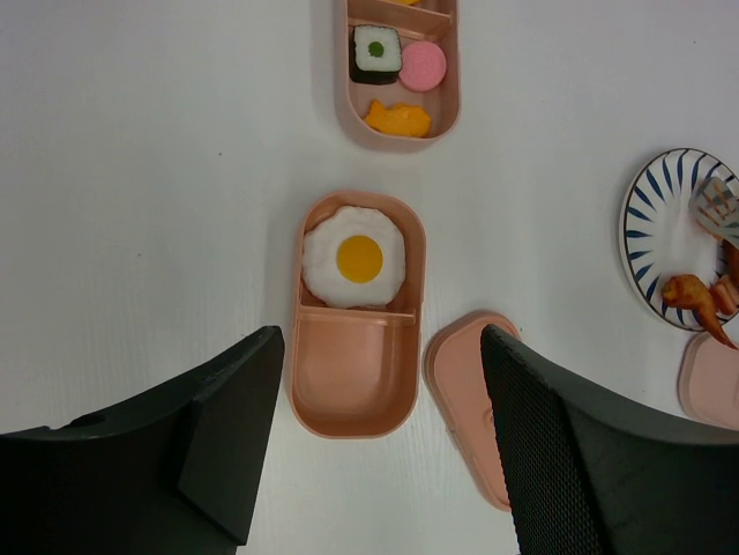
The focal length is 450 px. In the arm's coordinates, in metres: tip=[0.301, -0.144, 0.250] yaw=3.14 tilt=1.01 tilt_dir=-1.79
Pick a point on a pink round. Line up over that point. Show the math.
Pink round: pixel (424, 60)
Where the gripper would land: (294, 330)
Error right in the picture ≈ 0.109 m
Error up in the picture ≈ 0.233 m
Picture right, in the arm's axes = (cos(yaw), sin(yaw)) = (cos(3.14), sin(3.14)) = (-1.000, 0.002)
Picture up, in the arm's axes = (-sin(yaw), cos(yaw)) = (-0.002, -1.000)
Move = error right × picture right + error up × picture up = 0.109 × (-1.000, 0.002) + 0.233 × (-0.002, -1.000) = (-0.109, -0.233) m
New position = tip + move = (0.301, -0.144) + (-0.109, -0.233) = (0.192, -0.377) m
Distance to move = √((-0.109)² + (-0.233)²) = 0.257 m
Already lined up (within 0.02 m)? 0.257 ≥ 0.02, so no
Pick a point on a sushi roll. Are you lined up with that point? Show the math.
Sushi roll: pixel (375, 52)
Where the gripper would land: (294, 330)
Error right in the picture ≈ 0.063 m
Error up in the picture ≈ 0.230 m
Picture right, in the arm's axes = (cos(yaw), sin(yaw)) = (cos(3.14), sin(3.14)) = (-1.000, 0.002)
Picture up, in the arm's axes = (-sin(yaw), cos(yaw)) = (-0.002, -1.000)
Move = error right × picture right + error up × picture up = 0.063 × (-1.000, 0.002) + 0.230 × (-0.002, -1.000) = (-0.063, -0.230) m
New position = tip + move = (0.301, -0.144) + (-0.063, -0.230) = (0.238, -0.374) m
Distance to move = √((-0.063)² + (-0.230)²) = 0.238 m
Lined up (within 0.02 m)? 0.238 ≥ 0.02, so no
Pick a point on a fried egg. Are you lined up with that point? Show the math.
Fried egg: pixel (355, 249)
Where the gripper would land: (294, 330)
Error right in the picture ≈ 0.050 m
Error up in the picture ≈ 0.066 m
Picture right, in the arm's axes = (cos(yaw), sin(yaw)) = (cos(3.14), sin(3.14)) = (-1.000, 0.002)
Picture up, in the arm's axes = (-sin(yaw), cos(yaw)) = (-0.002, -1.000)
Move = error right × picture right + error up × picture up = 0.050 × (-1.000, 0.002) + 0.066 × (-0.002, -1.000) = (-0.050, -0.066) m
New position = tip + move = (0.301, -0.144) + (-0.050, -0.066) = (0.251, -0.210) m
Distance to move = √((-0.050)² + (-0.066)²) = 0.083 m
Lined up (within 0.02 m)? 0.083 ≥ 0.02, so no
